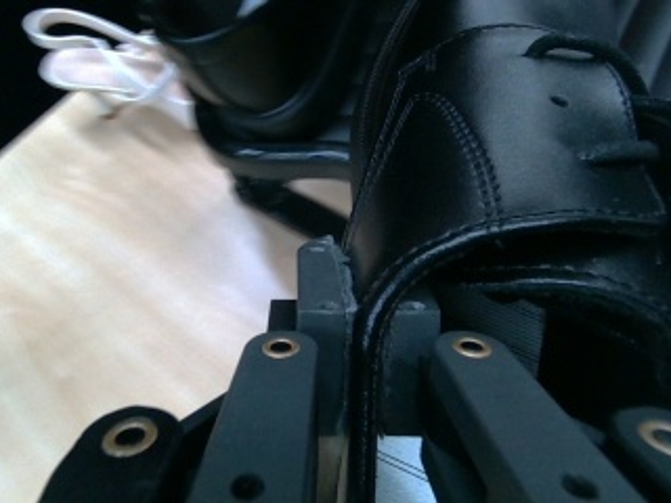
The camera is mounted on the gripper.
Estimate the distance between the camera and the spot at pixel (x=302, y=359). Answer in cm. A rough figure will do. -> Approx. 7cm.
What depth would a depth sensor at the camera report for the spot at pixel (x=233, y=189)? Answer in cm. A rough figure will do. -> Approx. 38cm.
am i right that the spot at pixel (x=607, y=258) is further from camera than the spot at pixel (x=135, y=273) -> No.
quick q: the spot at pixel (x=265, y=286) under 20cm from the cam? -> No.
How far is the spot at pixel (x=265, y=286) located from the spot at pixel (x=233, y=189)? Answer in cm. A rough figure will do. -> Approx. 9cm.
I want to know how far the spot at pixel (x=99, y=118) is from the camera. Answer in cm. A rough figure will do. -> Approx. 46cm.
